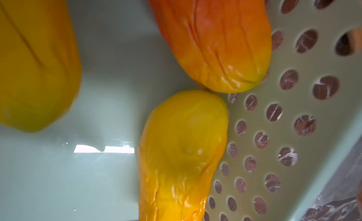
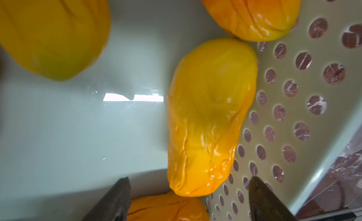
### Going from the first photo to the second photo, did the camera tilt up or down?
down

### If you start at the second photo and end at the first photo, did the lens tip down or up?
up

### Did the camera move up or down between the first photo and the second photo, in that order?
down

